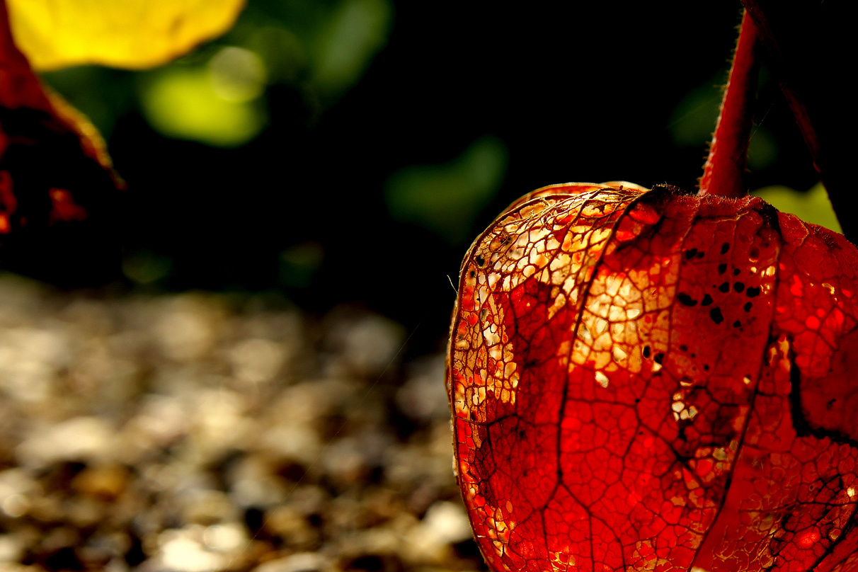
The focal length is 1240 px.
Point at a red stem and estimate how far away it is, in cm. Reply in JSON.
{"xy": [733, 122], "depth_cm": 12.9}
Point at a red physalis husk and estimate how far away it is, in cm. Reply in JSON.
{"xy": [684, 412], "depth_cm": 11.6}
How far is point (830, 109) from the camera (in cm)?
12.2
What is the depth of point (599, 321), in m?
0.117
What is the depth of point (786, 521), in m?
0.118
